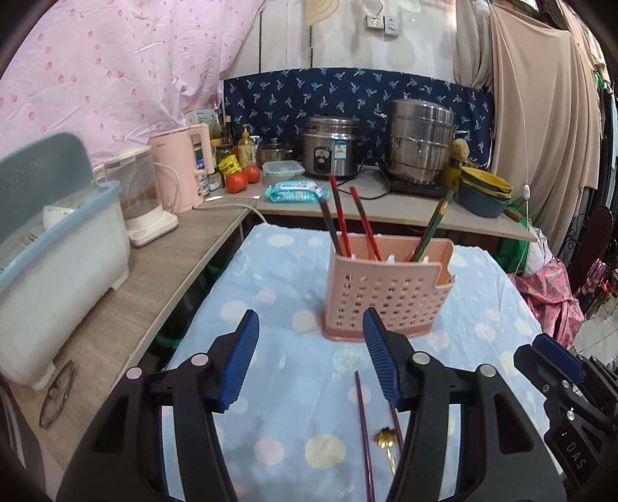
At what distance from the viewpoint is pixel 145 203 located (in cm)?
52.0

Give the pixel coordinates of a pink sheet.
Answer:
(115, 69)

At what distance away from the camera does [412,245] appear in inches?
12.58

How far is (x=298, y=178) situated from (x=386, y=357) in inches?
32.57

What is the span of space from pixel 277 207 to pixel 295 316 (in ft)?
1.37

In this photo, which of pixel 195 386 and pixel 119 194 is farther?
pixel 119 194

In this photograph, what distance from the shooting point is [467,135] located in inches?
35.59

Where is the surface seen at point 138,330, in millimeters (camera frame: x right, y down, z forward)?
(-256, 119, 272)

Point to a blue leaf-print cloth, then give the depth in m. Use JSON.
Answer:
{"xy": [347, 92], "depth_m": 0.961}

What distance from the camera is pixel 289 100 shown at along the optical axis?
103.0cm

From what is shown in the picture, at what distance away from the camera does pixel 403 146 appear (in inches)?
30.30

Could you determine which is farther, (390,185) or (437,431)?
(390,185)

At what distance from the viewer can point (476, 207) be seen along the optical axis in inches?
28.50

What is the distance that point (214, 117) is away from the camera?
1032 mm

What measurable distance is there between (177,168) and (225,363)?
64.5 cm

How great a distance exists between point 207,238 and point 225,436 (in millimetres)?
409

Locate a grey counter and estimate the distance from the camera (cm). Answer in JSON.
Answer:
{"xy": [386, 216], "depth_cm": 67.4}

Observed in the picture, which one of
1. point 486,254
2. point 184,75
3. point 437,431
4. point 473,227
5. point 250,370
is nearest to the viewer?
point 437,431

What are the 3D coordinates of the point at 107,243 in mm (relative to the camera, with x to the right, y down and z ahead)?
(-335, -13, 287)

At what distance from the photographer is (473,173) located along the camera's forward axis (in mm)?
779
